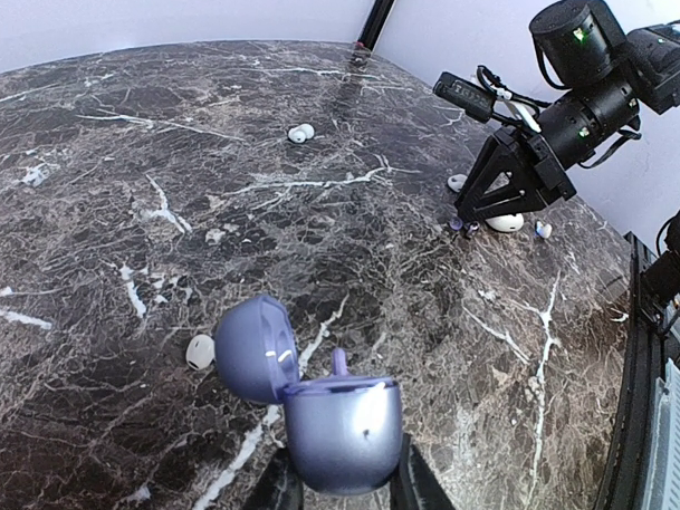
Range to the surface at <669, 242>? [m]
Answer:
The surface at <669, 242> sits about 0.400 meters away.
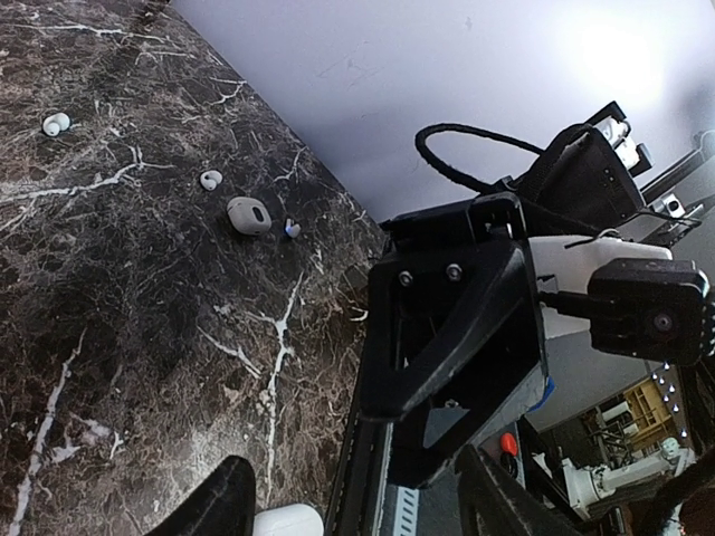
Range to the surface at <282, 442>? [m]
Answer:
The surface at <282, 442> sits about 0.297 meters away.
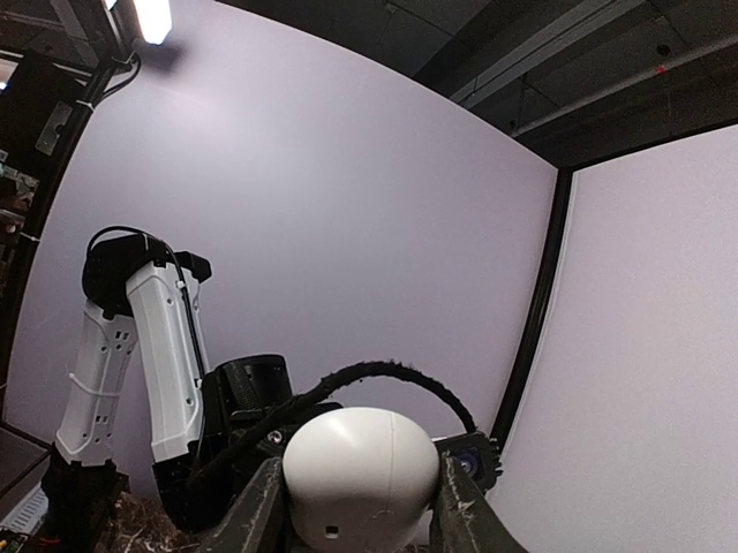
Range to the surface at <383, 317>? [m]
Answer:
The surface at <383, 317> sits about 0.742 meters away.
